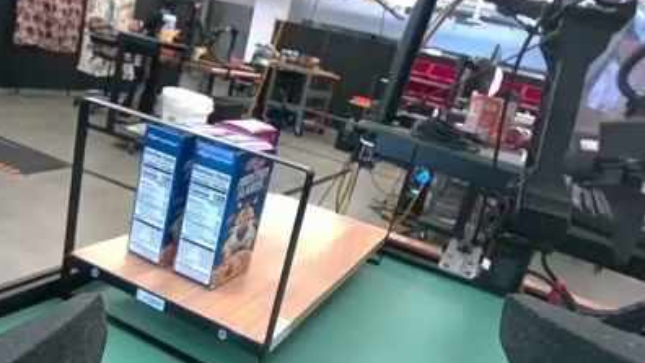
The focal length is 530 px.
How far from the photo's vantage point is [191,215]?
426 mm

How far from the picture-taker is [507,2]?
1283mm

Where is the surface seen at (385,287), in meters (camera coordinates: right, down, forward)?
(0.076, 0.133, 0.665)

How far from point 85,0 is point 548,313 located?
4.82 meters

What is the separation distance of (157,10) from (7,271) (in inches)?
99.54

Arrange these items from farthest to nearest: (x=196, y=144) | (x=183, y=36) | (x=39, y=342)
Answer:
1. (x=183, y=36)
2. (x=196, y=144)
3. (x=39, y=342)

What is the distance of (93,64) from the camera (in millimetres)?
4359

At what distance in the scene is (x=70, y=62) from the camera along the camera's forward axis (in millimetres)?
4457

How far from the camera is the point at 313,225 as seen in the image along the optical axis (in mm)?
682

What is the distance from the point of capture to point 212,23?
4.23 meters

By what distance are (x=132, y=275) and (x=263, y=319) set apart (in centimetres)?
11.4

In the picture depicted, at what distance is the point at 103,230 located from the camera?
237.6 cm

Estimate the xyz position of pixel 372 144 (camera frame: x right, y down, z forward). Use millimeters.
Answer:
(109, -84, 1251)

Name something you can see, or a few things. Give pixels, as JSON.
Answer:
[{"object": "shelf", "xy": [274, 267]}]

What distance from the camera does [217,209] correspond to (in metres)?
0.42

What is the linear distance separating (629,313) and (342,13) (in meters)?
3.80

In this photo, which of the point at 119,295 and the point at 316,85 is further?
the point at 316,85

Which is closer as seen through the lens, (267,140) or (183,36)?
(267,140)
